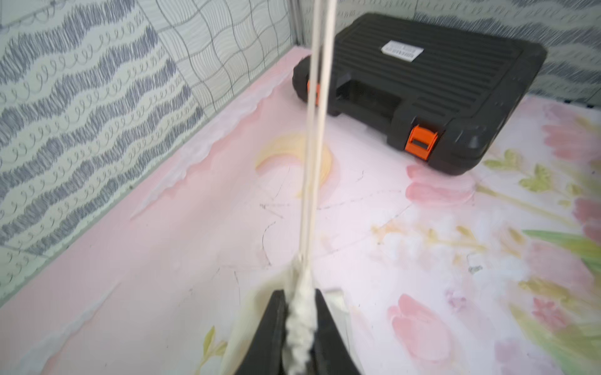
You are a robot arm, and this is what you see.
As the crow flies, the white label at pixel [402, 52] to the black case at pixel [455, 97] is one hundred fifty-one millimetres.
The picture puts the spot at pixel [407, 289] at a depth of two hundred sixty-eight millimetres.
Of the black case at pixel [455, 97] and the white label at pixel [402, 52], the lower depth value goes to the black case.
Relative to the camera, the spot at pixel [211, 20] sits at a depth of four hundred seventy millimetres.
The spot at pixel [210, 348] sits two hundred seventy-three millimetres from the camera.
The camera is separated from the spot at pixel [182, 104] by four hundred ninety-four millimetres.
